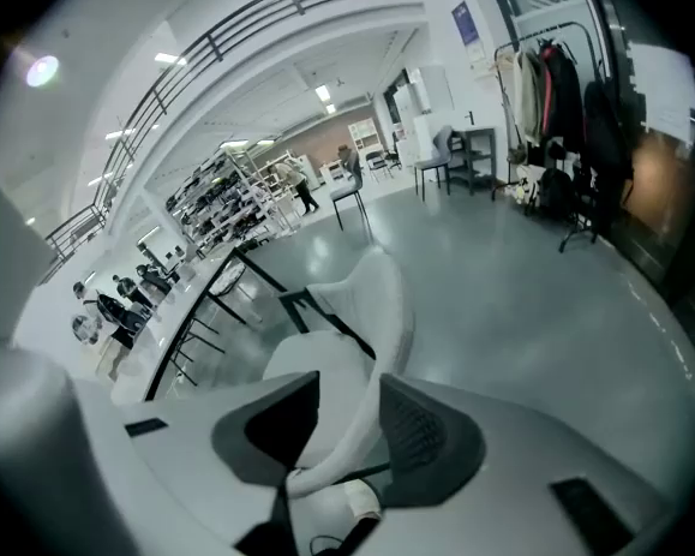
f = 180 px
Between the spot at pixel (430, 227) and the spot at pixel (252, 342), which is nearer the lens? It looks like the spot at pixel (252, 342) is nearer.
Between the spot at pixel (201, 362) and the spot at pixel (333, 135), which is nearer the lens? It looks like the spot at pixel (201, 362) is nearer.
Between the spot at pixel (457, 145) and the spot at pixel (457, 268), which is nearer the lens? It looks like the spot at pixel (457, 268) is nearer.
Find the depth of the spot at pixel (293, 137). Approximately 447 cm.
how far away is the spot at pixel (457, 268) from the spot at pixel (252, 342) The distance is about 164 cm.
